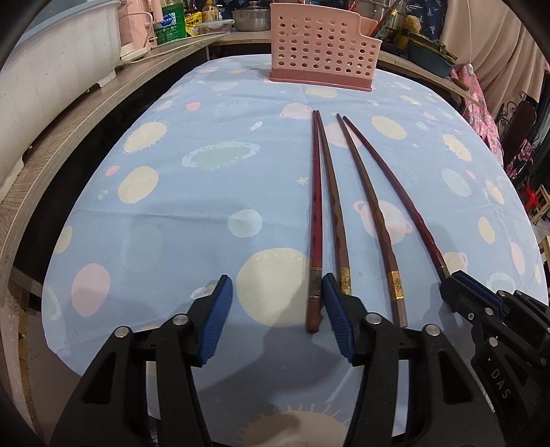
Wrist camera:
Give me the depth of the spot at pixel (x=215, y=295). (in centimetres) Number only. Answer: 9.5
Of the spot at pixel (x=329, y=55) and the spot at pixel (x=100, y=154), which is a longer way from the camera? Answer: spot at pixel (x=329, y=55)
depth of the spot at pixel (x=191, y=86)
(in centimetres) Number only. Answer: 29.5
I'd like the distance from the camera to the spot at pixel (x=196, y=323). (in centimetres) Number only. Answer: 7.5
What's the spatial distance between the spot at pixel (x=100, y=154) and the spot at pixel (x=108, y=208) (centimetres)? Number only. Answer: 12.6
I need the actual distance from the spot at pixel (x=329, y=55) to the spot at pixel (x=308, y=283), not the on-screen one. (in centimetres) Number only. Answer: 33.5
